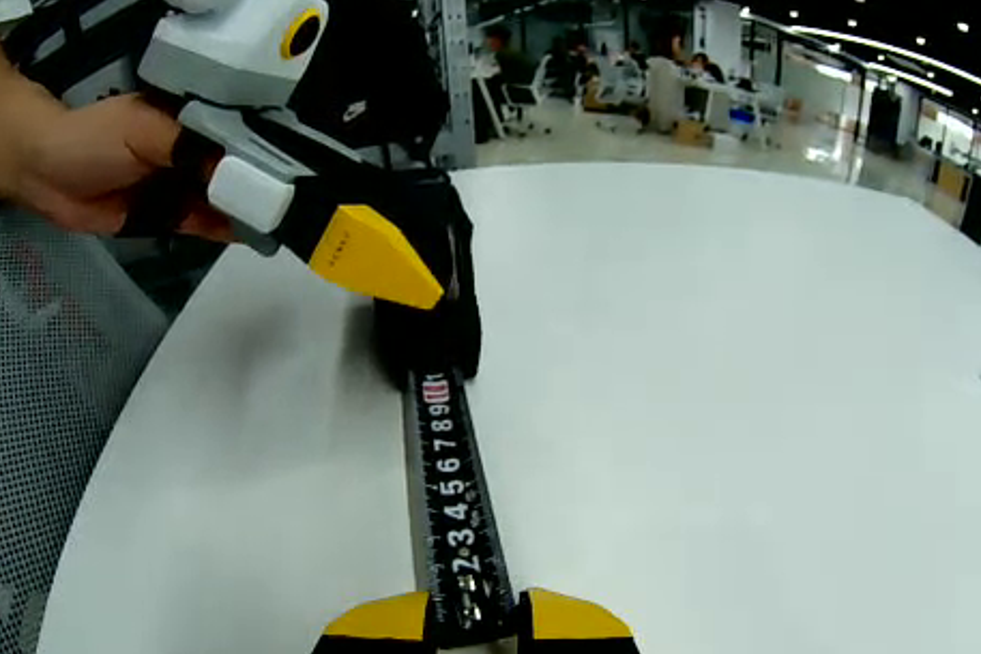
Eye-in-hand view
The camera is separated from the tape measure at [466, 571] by 11.5 cm.
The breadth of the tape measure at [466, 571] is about 2.4 cm.
